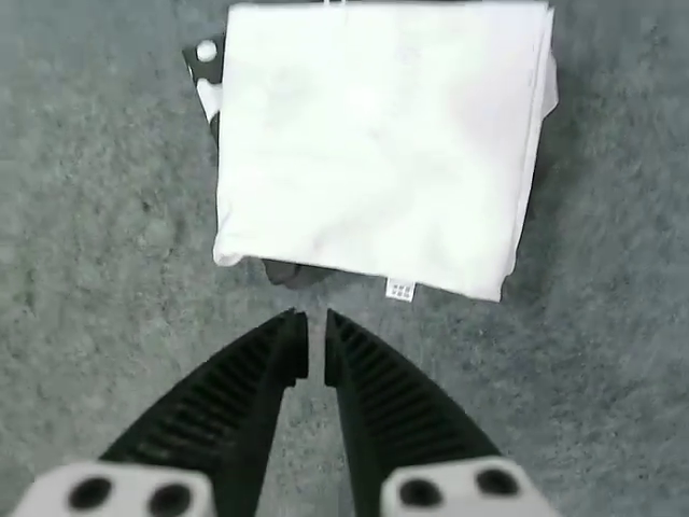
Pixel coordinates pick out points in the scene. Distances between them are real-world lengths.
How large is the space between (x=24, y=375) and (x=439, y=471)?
304 millimetres

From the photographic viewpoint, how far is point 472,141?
0.793 ft

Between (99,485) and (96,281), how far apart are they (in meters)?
0.248

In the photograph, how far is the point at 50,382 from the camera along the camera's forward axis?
0.297m

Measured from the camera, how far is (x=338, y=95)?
0.833 ft

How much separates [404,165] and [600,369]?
0.175 meters

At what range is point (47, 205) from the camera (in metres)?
0.294

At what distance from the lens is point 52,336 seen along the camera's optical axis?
29.6cm

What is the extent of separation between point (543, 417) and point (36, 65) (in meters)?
0.370

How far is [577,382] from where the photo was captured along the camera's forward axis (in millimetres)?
294

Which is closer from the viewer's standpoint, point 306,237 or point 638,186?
point 306,237

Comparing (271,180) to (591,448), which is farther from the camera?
(591,448)

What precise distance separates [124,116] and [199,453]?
0.857 feet

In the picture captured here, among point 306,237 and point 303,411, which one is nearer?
point 306,237

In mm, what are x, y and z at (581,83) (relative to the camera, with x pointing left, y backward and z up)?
(-143, -289, 99)

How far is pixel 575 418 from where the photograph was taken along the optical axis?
295 mm

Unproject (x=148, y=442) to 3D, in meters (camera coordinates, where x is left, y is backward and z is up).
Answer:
(0.033, -0.084, -0.032)

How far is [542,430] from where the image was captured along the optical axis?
0.295 m

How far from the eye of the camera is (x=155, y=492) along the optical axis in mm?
72

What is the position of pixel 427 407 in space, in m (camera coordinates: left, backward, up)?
(-0.018, -0.097, -0.031)

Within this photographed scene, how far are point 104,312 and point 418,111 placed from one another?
0.706 feet
